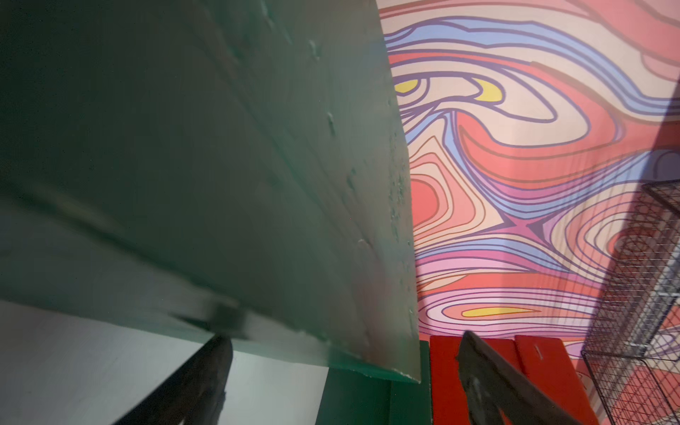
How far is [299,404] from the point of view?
9.07 inches

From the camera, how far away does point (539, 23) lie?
0.829ft

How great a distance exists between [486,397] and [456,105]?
1.034 ft

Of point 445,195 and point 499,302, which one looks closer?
point 445,195

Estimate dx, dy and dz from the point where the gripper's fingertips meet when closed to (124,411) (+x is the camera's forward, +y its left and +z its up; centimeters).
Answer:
(1.5, 10.0, -3.7)

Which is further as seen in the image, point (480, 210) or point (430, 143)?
point (480, 210)

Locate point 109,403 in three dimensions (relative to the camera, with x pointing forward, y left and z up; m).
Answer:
(0.105, 0.103, -0.081)

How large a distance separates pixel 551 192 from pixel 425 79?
24.7cm

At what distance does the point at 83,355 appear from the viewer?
0.327ft

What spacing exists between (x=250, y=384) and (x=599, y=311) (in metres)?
0.617

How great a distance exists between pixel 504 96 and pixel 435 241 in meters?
0.241

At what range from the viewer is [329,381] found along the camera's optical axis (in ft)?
0.910

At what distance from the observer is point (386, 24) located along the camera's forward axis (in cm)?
28.1

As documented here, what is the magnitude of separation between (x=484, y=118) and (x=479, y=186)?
0.325ft

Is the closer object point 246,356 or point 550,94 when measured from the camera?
point 246,356

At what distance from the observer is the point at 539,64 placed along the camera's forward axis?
0.272 metres

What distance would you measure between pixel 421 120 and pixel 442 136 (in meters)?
0.038

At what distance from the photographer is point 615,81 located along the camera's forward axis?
0.267 metres

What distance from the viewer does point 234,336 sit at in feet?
0.278

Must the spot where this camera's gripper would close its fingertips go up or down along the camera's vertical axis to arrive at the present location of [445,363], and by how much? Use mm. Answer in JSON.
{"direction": "down", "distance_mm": 103}

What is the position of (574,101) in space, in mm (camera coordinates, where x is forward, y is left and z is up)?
(285, -281, 121)

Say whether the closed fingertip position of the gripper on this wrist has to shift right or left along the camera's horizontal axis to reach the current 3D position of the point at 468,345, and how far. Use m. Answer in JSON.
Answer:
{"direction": "right", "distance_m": 0.047}

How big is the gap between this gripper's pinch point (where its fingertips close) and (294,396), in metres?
0.181

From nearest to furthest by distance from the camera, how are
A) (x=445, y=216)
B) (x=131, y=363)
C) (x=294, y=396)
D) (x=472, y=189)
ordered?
(x=131, y=363)
(x=294, y=396)
(x=472, y=189)
(x=445, y=216)

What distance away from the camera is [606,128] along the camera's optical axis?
29.3 cm

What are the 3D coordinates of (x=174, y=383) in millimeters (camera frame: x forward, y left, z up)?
(67, 47, -46)

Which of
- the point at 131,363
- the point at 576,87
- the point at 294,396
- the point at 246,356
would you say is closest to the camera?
the point at 131,363
